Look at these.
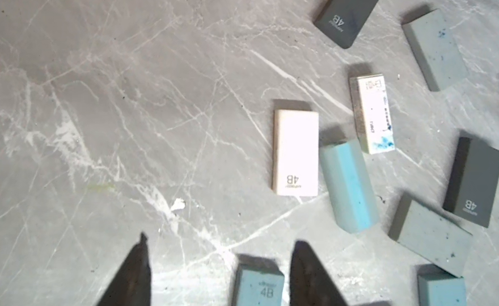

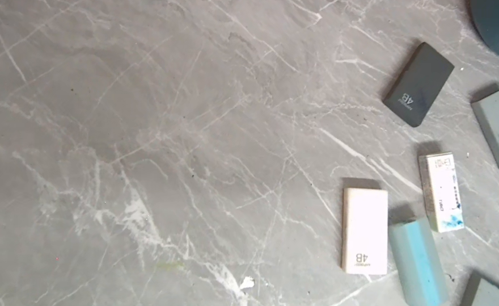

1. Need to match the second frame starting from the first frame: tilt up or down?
up
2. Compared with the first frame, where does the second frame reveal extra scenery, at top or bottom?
top
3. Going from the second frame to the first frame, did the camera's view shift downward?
yes
